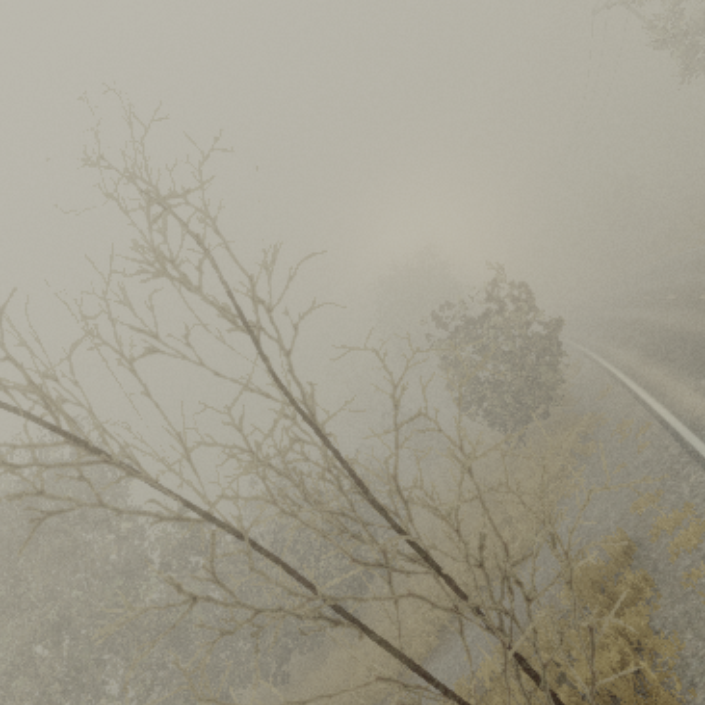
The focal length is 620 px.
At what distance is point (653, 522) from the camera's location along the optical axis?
11449 mm

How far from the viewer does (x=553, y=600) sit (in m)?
12.5

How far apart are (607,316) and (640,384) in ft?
58.9

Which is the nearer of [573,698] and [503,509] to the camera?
[573,698]

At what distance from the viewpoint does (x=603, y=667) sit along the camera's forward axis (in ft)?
26.6

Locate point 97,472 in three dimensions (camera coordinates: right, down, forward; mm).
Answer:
(-9099, 4094, 21897)

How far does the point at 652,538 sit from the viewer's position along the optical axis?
10.9 meters

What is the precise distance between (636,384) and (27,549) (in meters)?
18.0

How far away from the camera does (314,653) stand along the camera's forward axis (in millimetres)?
23082

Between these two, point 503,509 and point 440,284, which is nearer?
point 503,509

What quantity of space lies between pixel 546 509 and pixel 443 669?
30.0 ft

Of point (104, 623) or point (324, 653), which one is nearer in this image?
point (104, 623)

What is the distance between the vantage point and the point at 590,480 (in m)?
16.0

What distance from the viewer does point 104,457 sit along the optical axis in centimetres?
632

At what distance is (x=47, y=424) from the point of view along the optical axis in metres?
6.38

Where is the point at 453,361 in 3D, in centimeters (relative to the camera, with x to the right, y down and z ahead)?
(368, 14, 2364)

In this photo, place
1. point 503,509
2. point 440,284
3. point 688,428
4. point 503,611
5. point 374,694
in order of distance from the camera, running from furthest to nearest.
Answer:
point 440,284
point 503,509
point 374,694
point 688,428
point 503,611

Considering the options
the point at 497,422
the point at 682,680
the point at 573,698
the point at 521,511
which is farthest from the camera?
the point at 497,422

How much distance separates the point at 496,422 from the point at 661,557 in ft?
50.5

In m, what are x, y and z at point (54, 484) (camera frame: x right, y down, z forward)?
(-10.27, 4.37, 21.17)
